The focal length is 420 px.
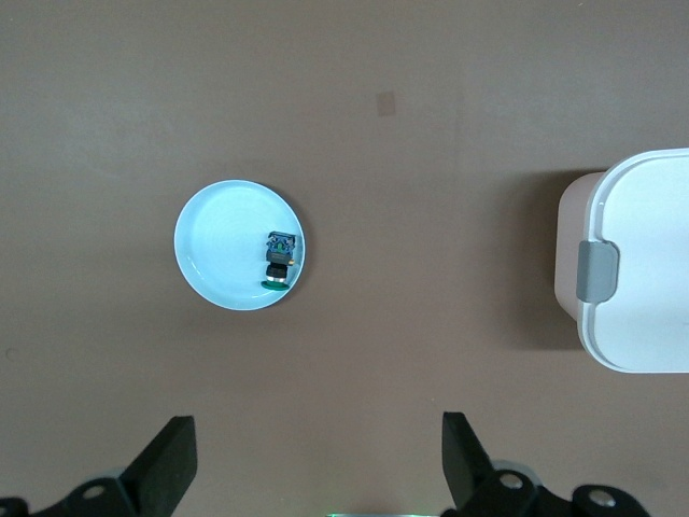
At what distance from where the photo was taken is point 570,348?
605 millimetres

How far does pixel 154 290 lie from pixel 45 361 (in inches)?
8.90

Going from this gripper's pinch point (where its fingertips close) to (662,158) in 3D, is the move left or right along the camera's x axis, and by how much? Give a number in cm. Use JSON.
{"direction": "right", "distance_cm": 31.4}

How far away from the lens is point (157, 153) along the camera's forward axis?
576 mm

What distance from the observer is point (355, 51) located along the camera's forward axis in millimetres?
534

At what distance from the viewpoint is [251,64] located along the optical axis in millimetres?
545

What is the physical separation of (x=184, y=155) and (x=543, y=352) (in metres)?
0.58

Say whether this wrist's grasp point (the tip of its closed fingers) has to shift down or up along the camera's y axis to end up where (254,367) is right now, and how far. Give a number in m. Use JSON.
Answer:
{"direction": "down", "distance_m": 0.098}

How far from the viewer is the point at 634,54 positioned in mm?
518

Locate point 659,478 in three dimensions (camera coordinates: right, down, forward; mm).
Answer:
(480, 333, 639)

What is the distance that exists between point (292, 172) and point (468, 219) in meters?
0.25

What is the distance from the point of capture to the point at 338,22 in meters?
0.53

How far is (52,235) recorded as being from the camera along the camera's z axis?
0.61 m

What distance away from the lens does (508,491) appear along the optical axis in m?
0.10

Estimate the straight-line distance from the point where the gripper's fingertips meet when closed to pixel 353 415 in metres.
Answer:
0.51

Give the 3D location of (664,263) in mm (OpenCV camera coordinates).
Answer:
(319, 0, 416)

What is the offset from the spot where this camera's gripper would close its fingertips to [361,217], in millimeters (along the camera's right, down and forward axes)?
(29, -126, 416)

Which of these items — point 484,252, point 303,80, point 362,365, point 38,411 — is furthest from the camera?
point 38,411

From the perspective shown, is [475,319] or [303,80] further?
[475,319]

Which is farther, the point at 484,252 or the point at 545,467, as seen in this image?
the point at 545,467

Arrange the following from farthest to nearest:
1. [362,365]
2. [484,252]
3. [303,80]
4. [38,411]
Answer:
[38,411]
[362,365]
[484,252]
[303,80]

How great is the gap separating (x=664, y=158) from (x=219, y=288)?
55.4cm

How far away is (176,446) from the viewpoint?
0.434ft

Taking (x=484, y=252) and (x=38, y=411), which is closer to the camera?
(x=484, y=252)

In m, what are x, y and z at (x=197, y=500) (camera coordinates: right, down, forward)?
(-0.253, 0.400, 0.697)

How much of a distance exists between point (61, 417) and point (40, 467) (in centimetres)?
10.9

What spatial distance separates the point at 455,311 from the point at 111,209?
0.52 metres
